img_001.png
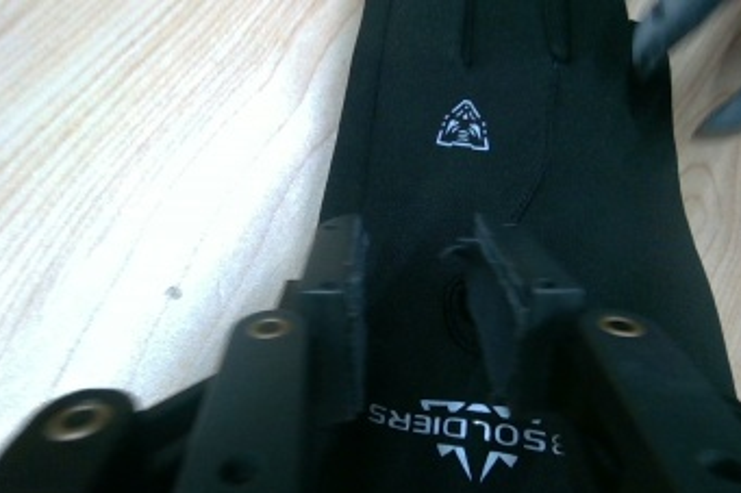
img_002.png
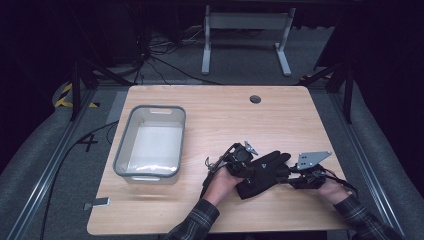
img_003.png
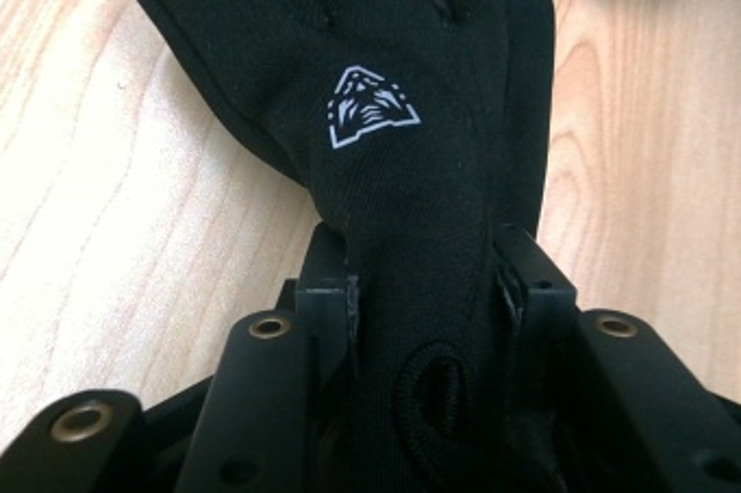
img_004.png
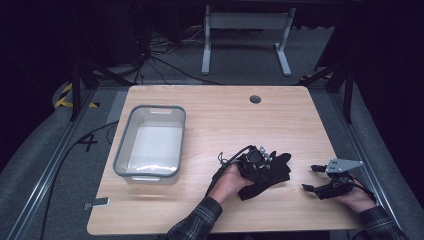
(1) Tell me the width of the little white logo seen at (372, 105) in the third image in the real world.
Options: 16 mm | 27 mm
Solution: 16 mm
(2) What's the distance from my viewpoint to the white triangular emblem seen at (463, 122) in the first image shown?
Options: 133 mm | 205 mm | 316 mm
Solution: 133 mm
